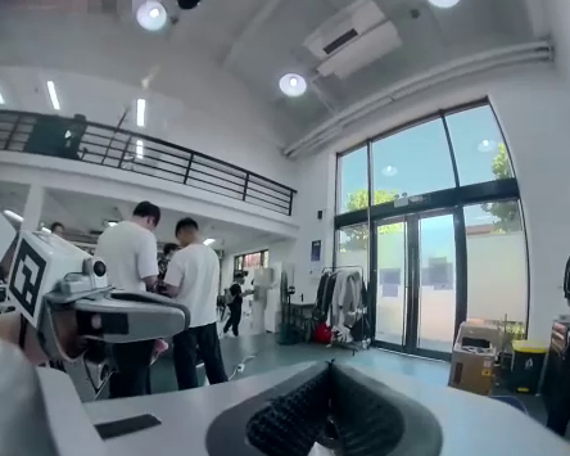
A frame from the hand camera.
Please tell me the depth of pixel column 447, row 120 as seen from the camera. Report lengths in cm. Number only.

324

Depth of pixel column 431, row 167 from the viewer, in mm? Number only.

3338

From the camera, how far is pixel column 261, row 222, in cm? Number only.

549

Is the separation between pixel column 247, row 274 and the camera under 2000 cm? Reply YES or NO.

YES

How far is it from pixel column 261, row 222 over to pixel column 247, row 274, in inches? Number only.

130

